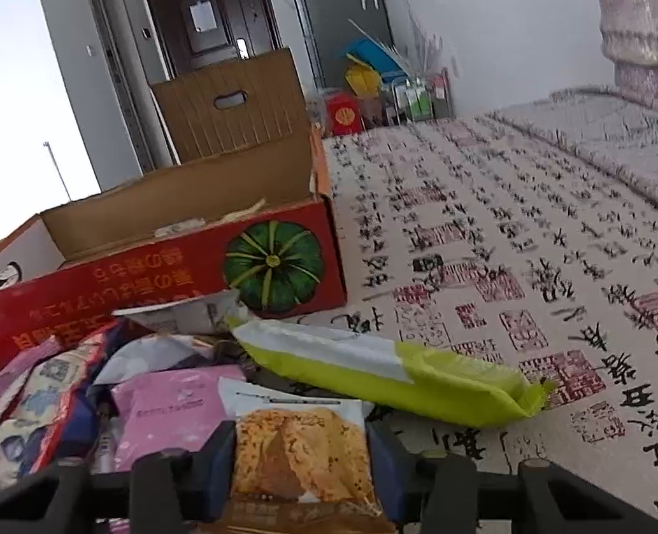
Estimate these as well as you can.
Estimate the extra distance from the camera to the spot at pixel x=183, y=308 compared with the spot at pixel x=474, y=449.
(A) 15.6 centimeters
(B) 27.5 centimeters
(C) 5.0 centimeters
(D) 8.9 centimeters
(C) 5.0 centimeters
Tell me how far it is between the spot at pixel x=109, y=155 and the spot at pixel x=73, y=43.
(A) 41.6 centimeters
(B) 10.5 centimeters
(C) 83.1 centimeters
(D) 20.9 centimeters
(C) 83.1 centimeters
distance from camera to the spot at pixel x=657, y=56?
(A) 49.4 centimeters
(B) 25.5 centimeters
(A) 49.4 centimeters
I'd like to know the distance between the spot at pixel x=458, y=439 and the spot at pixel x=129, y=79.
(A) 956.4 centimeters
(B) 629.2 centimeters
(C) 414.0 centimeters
(C) 414.0 centimeters
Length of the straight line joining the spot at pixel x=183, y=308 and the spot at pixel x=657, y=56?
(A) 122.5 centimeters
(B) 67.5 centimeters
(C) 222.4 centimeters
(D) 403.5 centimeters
(B) 67.5 centimeters
